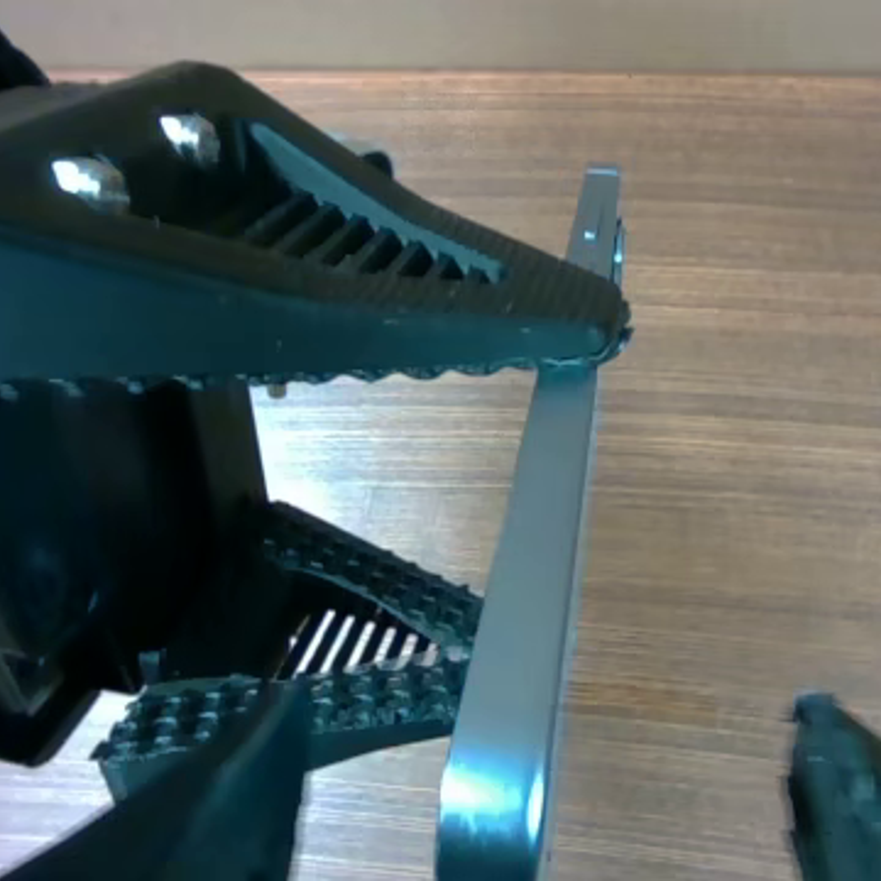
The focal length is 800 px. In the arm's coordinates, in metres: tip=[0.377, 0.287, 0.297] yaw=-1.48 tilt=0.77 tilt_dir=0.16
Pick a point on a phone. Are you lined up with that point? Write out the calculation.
Phone: at (539, 529)
Where the gripper would land, going straight down: (548, 729)
Offset right in the picture ≈ -0.001 m
Offset up in the picture ≈ 0.023 m
Picture right, in the arm's axes = (cos(yaw), sin(yaw)) = (cos(-1.48), sin(-1.48)) = (0.091, -0.996)
Picture up, in the arm's axes = (-sin(yaw), cos(yaw)) = (0.996, 0.091)
Move = offset right × picture right + offset up × picture up = -0.001 × (0.091, -0.996) + 0.023 × (0.996, 0.091) = (0.023, 0.003) m
New position = tip + move = (0.377, 0.287) + (0.023, 0.003) = (0.400, 0.290) m
Distance to move = √(0.023² + 0.003²) = 0.023 m
Lined up (within 0.02 m)? 0.023 ≥ 0.02, so no
